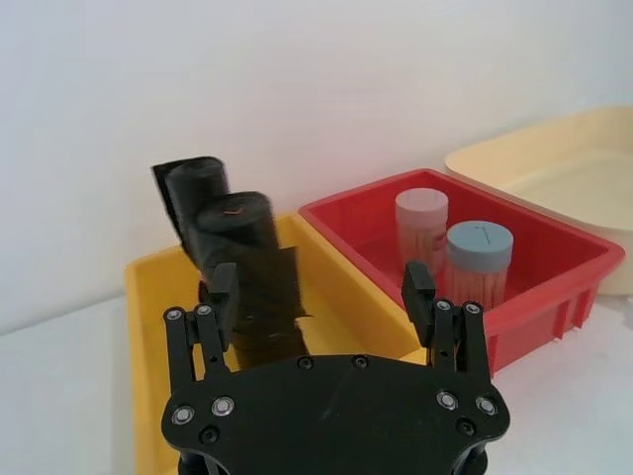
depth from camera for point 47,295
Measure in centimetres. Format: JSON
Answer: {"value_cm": 40.5}
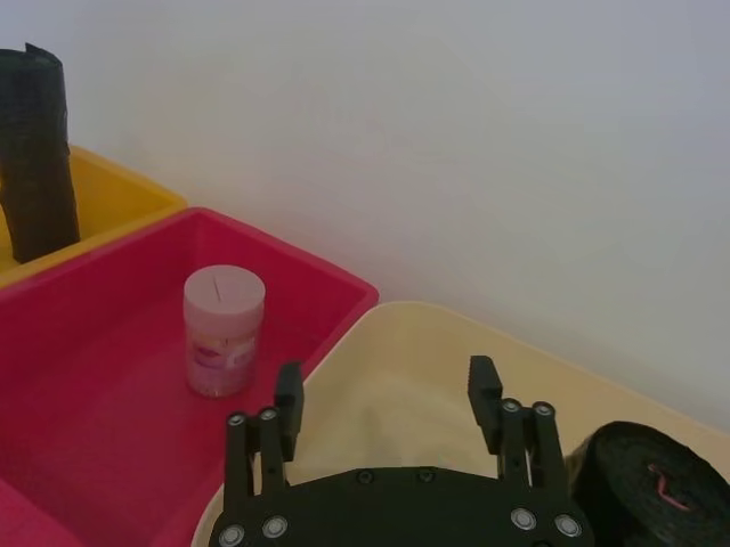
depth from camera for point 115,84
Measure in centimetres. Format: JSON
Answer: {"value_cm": 42.9}
